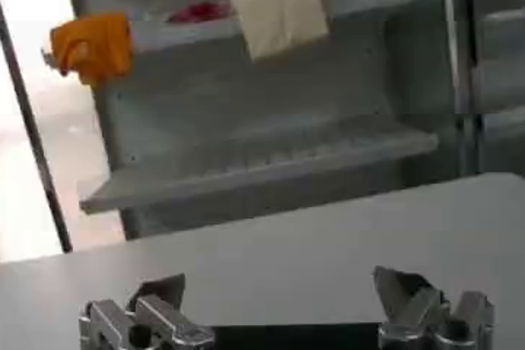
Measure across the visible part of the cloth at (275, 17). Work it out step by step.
Physical size ~ 19.3 cm
Edges: (240, 27), (321, 5)
Size in the image = sqrt((321 - 240)**2 + (27 - 5)**2) = 84 px
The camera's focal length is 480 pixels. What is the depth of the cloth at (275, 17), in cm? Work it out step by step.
Distance = focal length * physical size / size in the image = 480 * 19.3 / 84 = 110.3 cm
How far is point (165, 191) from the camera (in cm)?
120.4
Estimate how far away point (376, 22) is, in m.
1.47
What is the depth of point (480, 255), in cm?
45.1
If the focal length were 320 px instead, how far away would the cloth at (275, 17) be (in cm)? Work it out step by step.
Distance = focal length * physical size / size in the image = 320 * 19.3 / 84 = 73.5 cm
